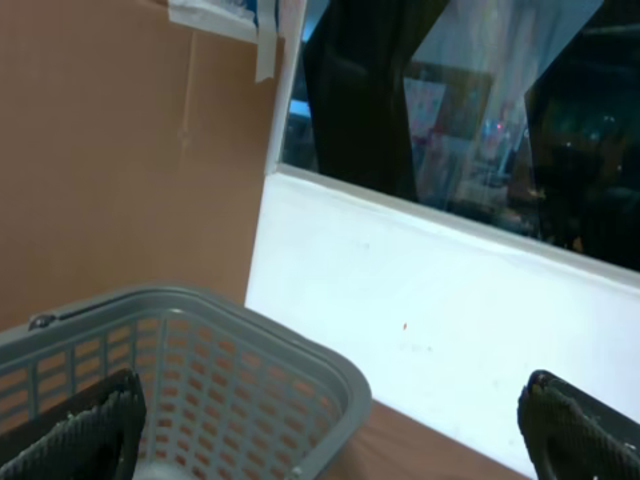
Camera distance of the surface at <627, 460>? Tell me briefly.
About 0.061 metres from the camera.
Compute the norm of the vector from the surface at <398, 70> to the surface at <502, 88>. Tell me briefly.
My estimate is 0.176 metres.
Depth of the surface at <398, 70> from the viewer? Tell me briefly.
Somewhere near 0.739 metres.
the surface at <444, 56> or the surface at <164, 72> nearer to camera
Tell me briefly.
The surface at <164, 72>, by the look of it.
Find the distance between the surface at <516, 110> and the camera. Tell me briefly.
It's about 0.662 metres away.
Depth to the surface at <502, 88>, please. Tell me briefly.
Estimated at 0.667 metres.
